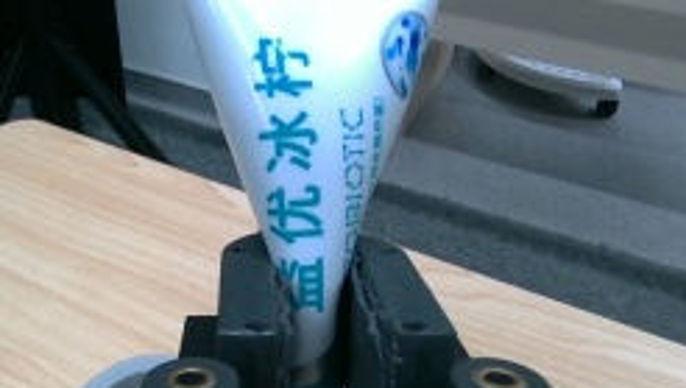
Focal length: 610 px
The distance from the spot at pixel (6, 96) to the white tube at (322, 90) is 4.6 feet.
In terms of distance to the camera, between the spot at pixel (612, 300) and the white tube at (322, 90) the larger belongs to the spot at pixel (612, 300).
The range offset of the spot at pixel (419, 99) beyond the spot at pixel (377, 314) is 5.5 feet.
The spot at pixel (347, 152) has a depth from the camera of 0.3 feet.
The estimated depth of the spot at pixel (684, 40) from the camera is 3.8 feet.
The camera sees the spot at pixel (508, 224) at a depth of 4.6 feet.
